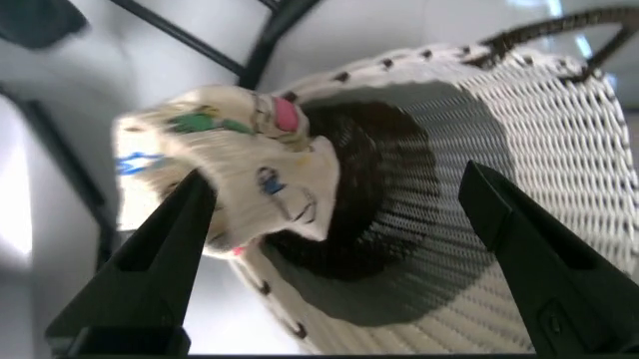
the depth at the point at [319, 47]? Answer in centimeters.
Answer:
approx. 66.5 cm
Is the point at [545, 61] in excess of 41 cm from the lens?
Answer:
no
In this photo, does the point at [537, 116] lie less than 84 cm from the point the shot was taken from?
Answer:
yes
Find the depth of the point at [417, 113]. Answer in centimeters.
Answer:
approx. 53.7 cm
